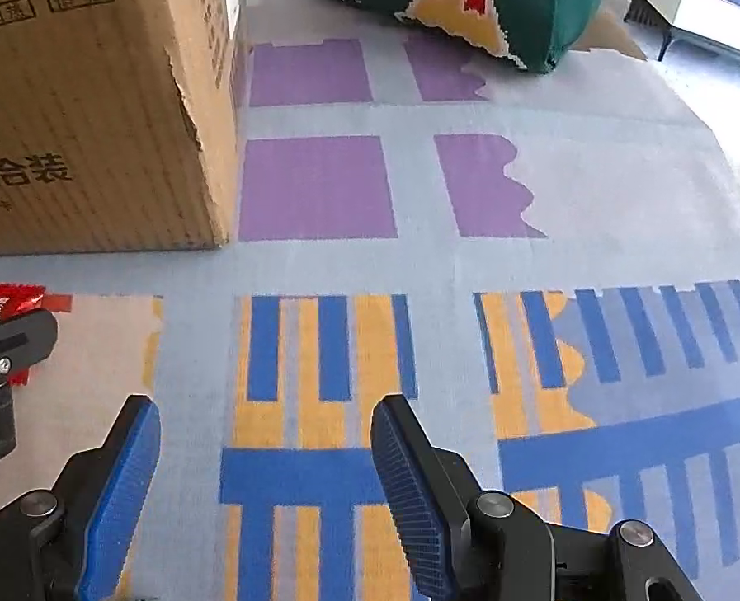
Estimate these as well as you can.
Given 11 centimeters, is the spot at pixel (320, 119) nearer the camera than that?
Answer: no
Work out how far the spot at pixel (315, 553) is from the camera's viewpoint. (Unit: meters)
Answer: The spot at pixel (315, 553) sits about 0.133 meters away.
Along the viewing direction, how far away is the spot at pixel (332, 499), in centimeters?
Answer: Looks like 14.3 centimeters.
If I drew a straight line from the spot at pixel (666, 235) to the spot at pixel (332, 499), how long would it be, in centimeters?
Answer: approx 18.6 centimeters
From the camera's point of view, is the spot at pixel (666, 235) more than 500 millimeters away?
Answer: no
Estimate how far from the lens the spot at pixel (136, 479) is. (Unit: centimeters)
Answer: It's about 9.3 centimeters away.
